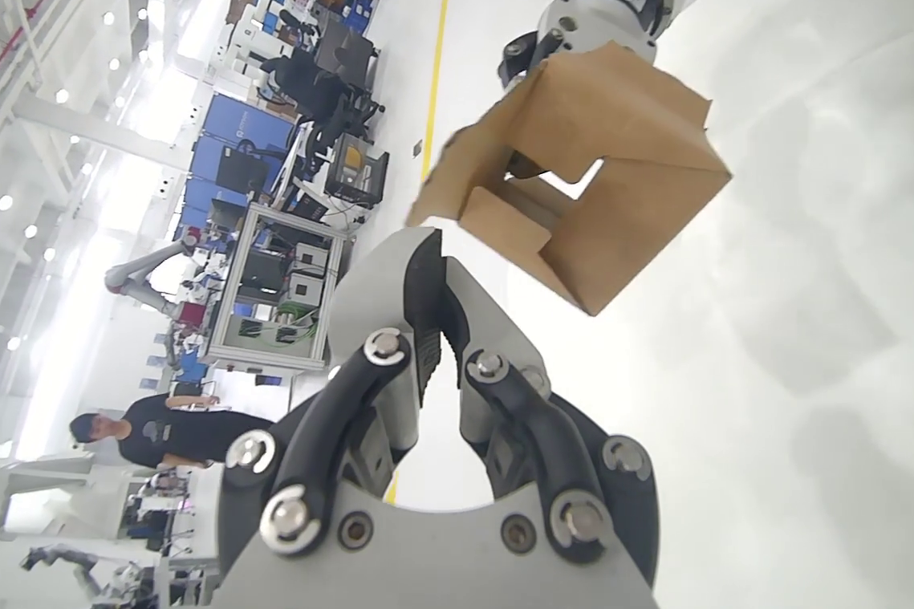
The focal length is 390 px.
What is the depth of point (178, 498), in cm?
674.7
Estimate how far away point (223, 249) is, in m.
3.290
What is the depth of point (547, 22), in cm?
22.6
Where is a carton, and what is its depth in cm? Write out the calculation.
Position in the image: (617, 190)
Endpoints: (497, 104), (654, 257)
Size in the image = √((654 - 497)² + (257 - 104)²) = 219 px
Actual size ≈ 9.3 cm
Depth = focal length × actual size / size in the image = 390 × 9.3 / 219 = 16.6 cm
